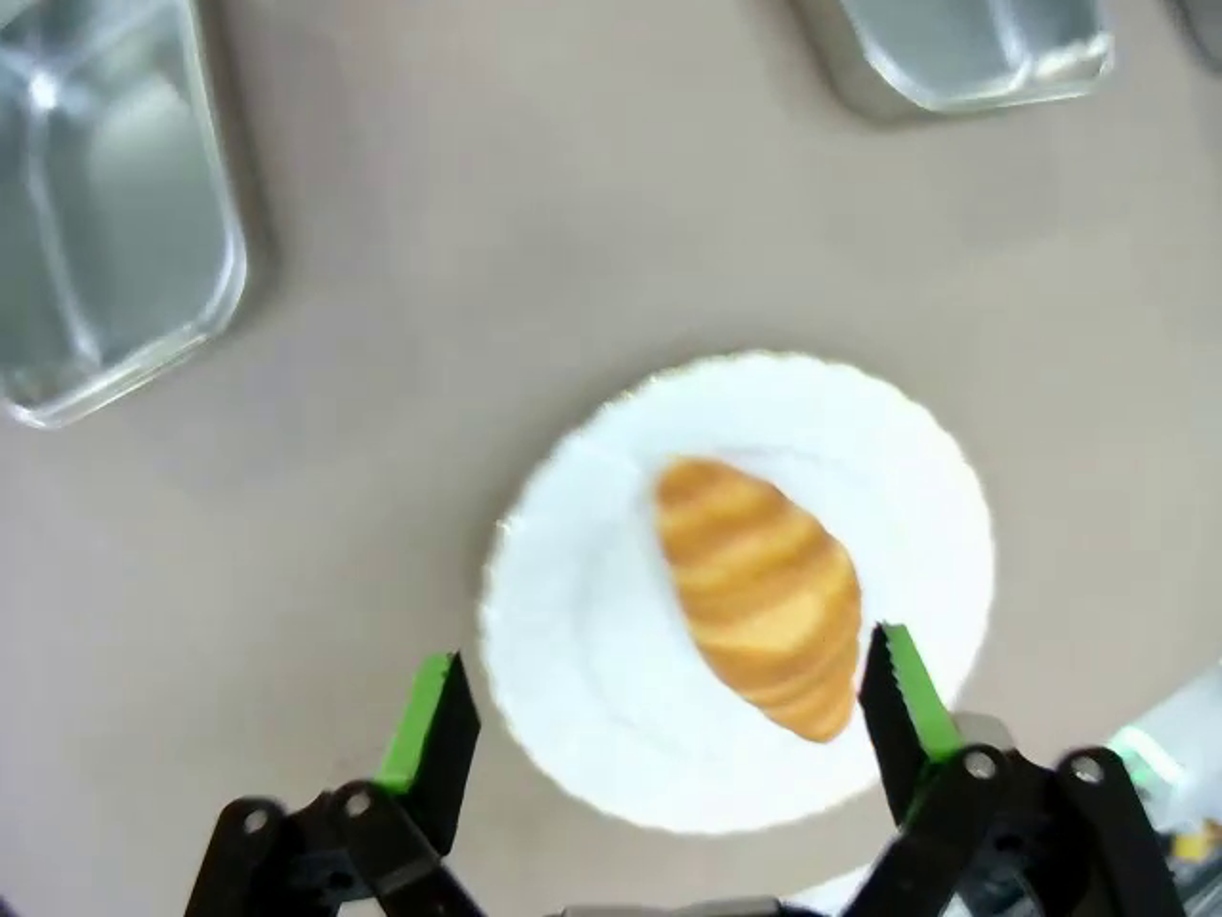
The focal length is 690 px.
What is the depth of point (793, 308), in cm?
26.4
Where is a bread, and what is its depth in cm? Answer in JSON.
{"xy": [758, 595], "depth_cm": 24.1}
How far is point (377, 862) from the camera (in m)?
0.08
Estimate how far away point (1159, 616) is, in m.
0.32
